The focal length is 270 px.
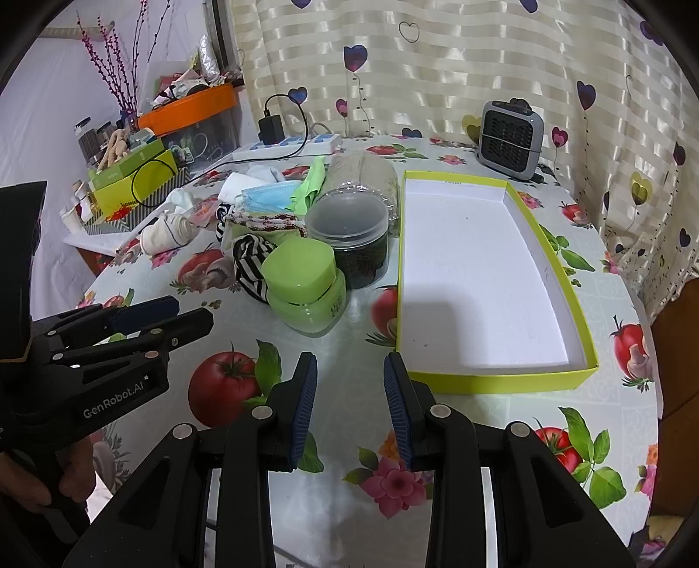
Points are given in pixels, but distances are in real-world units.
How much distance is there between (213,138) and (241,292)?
605 millimetres

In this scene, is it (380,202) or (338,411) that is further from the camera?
(380,202)

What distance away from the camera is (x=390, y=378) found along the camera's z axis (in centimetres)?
10.3

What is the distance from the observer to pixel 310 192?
10.01 inches

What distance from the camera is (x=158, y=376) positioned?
9.1cm

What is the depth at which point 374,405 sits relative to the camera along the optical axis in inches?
6.63

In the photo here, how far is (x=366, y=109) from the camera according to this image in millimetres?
516

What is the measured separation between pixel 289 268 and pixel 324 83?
1.844 ft

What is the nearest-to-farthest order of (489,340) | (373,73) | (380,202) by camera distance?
(489,340) → (380,202) → (373,73)

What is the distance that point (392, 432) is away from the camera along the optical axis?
154 mm

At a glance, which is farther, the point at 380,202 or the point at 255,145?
the point at 255,145

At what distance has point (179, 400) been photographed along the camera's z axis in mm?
177

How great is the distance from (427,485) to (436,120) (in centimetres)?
63.6

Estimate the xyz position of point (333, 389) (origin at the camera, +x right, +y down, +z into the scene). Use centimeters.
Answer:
(-1.0, 6.7, 17.9)

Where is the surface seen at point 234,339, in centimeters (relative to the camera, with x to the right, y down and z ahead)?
(-9.7, 4.0, 21.5)

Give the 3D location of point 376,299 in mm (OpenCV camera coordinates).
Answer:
(24, 6, 230)

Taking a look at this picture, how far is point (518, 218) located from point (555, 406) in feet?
0.755

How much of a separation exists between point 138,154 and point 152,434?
2.017 feet

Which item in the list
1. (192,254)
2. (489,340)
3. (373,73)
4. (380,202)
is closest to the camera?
(489,340)

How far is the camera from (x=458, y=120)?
1.535 ft

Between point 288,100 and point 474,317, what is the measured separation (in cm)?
63.9

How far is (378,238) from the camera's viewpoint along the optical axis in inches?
8.06

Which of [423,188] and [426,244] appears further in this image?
[423,188]
